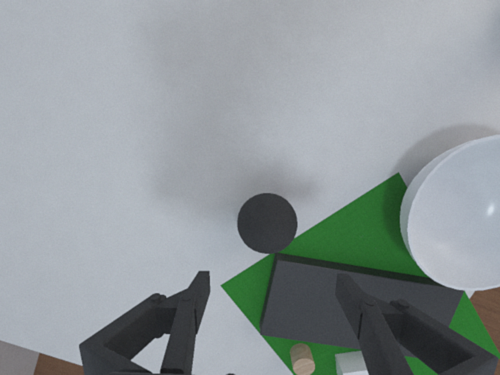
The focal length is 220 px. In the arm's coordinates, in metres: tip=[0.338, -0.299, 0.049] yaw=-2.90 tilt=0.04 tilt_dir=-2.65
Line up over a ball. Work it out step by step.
Ball: pixel (267, 223)
Where the gripper would land: (262, 227)
Error right in the picture ≈ 0.005 m
Error up in the picture ≈ 0.004 m
Picture right, in the arm's axes = (cos(yaw), sin(yaw)) = (cos(-2.90), sin(-2.90)) = (-0.971, -0.239)
Picture up, in the arm's axes = (-sin(yaw), cos(yaw)) = (0.239, -0.971)
Move = error right · picture right + error up · picture up = 0.005 · (-0.971, -0.239) + 0.004 · (0.239, -0.971) = (-0.004, -0.005) m
Goal = tip + move = (0.338, -0.299) + (-0.004, -0.005) = (0.334, -0.304) m
Length of the move = √((-0.004)² + (-0.005)²) = 0.006 m
Lined up before the move (within 0.02 m)? 0.006 < 0.02, so yes
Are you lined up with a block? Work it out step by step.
Block: pixel (351, 363)
Where the gripper would land: (262, 227)
Error right in the picture ≈ 0.131 m
Error up in the picture ≈ -0.221 m
Picture right, in the arm's axes = (cos(yaw), sin(yaw)) = (cos(-2.90), sin(-2.90)) = (-0.971, -0.239)
Picture up, in the arm's axes = (-sin(yaw), cos(yaw)) = (0.239, -0.971)
Move = error right · picture right + error up · picture up = 0.131 · (-0.971, -0.239) + (-0.221) · (0.239, -0.971) = (-0.180, 0.183) m
Goal = tip + move = (0.338, -0.299) + (-0.180, 0.183) = (0.158, -0.116) m
Length of the move = √((-0.180)² + 0.183²) = 0.257 m
Lined up (within 0.02 m)? 0.257 ≥ 0.02, so no
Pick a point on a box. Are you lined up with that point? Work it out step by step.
Box: pixel (318, 309)
Where the gripper would land: (262, 227)
Error right in the picture ≈ 0.077 m
Error up in the picture ≈ -0.130 m
Picture right, in the arm's axes = (cos(yaw), sin(yaw)) = (cos(-2.90), sin(-2.90)) = (-0.971, -0.239)
Picture up, in the arm's axes = (-sin(yaw), cos(yaw)) = (0.239, -0.971)
Move = error right · picture right + error up · picture up = 0.077 · (-0.971, -0.239) + (-0.130) · (0.239, -0.971) = (-0.106, 0.108) m
Goal = tip + move = (0.338, -0.299) + (-0.106, 0.108) = (0.232, -0.191) m
Length of the move = √((-0.106)² + 0.108²) = 0.151 m
Lined up (within 0.02 m)? 0.151 ≥ 0.02, so no
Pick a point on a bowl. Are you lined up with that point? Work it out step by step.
Bowl: pixel (457, 216)
Where the gripper would land: (262, 227)
Error right in the picture ≈ 0.250 m
Error up in the picture ≈ -0.010 m (measured parallel to the ground, though from here the point appears above the landing spot)
Picture right, in the arm's axes = (cos(yaw), sin(yaw)) = (cos(-2.90), sin(-2.90)) = (-0.971, -0.239)
Picture up, in the arm's axes = (-sin(yaw), cos(yaw)) = (0.239, -0.971)
Move = error right · picture right + error up · picture up = 0.250 · (-0.971, -0.239) + (-0.010) · (0.239, -0.971) = (-0.245, -0.050) m
Goal = tip + move = (0.338, -0.299) + (-0.245, -0.050) = (0.093, -0.349) m
Length of the move = √((-0.245)² + (-0.050)²) = 0.250 m
Lined up (within 0.02 m)? 0.250 ≥ 0.02, so no
